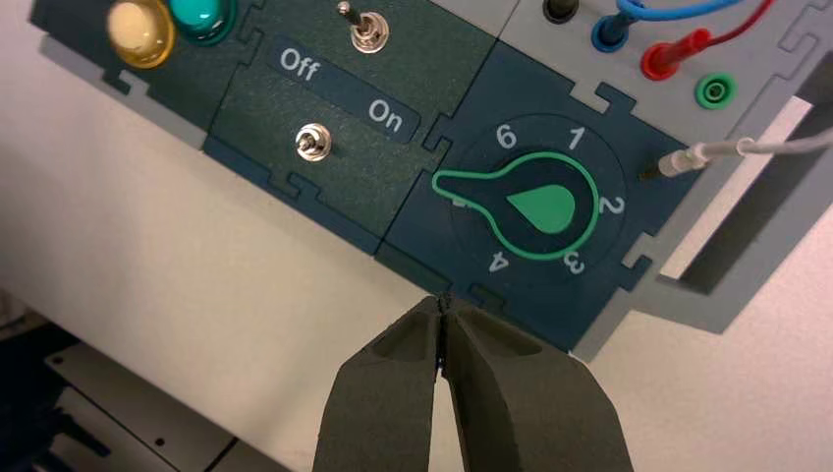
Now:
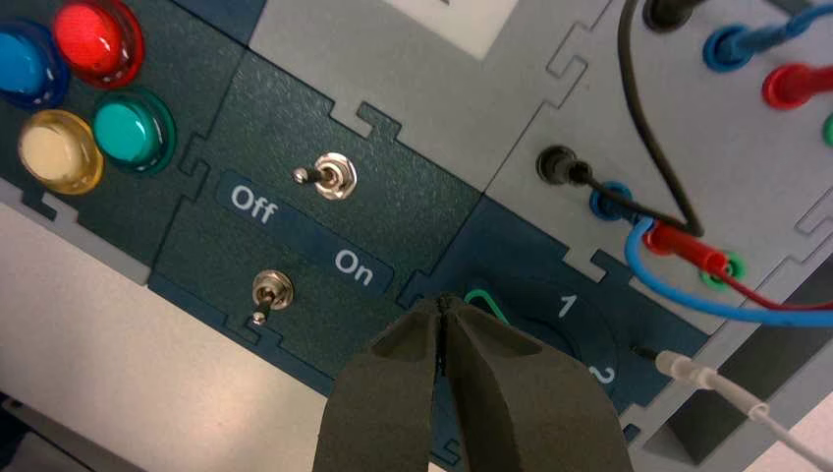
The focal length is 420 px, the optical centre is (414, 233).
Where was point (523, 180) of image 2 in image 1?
[532, 21]
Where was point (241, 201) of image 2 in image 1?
[288, 62]
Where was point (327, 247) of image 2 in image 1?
[362, 98]
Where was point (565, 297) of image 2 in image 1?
[574, 130]
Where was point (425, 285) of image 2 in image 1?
[449, 127]
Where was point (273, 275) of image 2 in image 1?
[315, 128]
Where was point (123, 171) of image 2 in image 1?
[190, 43]
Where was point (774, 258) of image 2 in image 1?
[762, 76]
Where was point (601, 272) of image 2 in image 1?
[605, 104]
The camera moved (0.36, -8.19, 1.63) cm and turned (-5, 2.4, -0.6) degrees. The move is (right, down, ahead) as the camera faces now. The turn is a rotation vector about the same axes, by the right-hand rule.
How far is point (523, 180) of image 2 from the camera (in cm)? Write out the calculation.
In image 1: (532, 21)
Lens distortion: small
Without the rotation = (532, 21) rotated by (5, -2.4, 0.6) degrees = (521, -23)
Disparity in y = -23 - 180 = -203 px
Pixels from centre = -23 - 233 = -256 px
Depth = (focal length · move down - pixels from centre · move ahead) / disparity = (420 · (-8.19) - (-256) · 1.63) / (-203) = (-3439.8 - (-417.28)) / (-203) = -3022.52 / (-203) = 14.9 cm
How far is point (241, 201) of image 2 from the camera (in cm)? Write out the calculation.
In image 1: (288, 62)
Lens distortion: small
Without the rotation = (288, 62) rotated by (5, -2.4, 0.6) degrees = (265, 13)
Disparity in y = 13 - 201 = -188 px
Pixels from centre = 13 - 233 = -220 px
Depth = (focal length · move down - pixels from centre · move ahead) / disparity = (420 · (-8.19) - (-220) · 1.63) / (-188) = (-3439.8 - (-358.6)) / (-188) = -3081.2 / (-188) = 16.4 cm
